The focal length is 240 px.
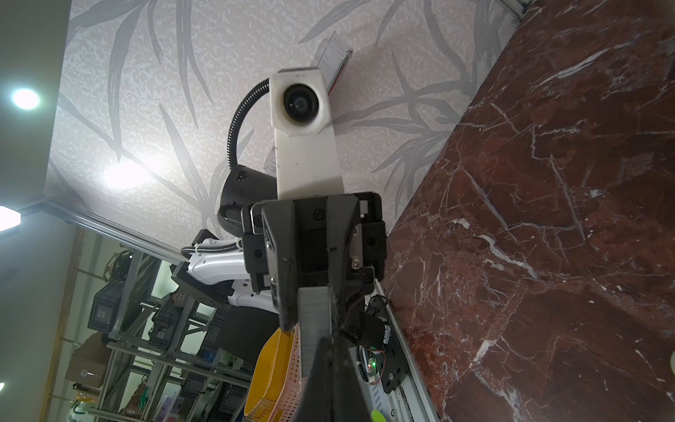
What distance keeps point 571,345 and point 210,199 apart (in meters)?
0.807

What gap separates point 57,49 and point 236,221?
2.443 feet

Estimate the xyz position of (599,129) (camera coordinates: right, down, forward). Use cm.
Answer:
(35.6, -10.2, 31.2)

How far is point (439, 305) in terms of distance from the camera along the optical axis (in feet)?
1.408

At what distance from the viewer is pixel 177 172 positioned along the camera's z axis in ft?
2.297

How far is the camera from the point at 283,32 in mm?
604

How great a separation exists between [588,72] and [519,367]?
0.410m

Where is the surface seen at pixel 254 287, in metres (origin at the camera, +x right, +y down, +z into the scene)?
(-0.054, 0.051, 0.175)

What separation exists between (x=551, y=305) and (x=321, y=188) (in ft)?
1.031

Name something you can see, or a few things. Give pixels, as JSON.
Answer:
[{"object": "lamp", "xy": [25, 99]}]

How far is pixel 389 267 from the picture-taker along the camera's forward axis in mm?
628

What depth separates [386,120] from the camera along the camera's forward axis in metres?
0.687

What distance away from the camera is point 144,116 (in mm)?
647

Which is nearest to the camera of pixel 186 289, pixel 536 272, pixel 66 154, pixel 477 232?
pixel 536 272

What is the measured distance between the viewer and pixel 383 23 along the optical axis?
0.609 m

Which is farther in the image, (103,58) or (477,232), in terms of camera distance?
(103,58)

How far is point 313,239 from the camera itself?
0.170m

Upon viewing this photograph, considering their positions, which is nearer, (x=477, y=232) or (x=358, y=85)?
(x=477, y=232)
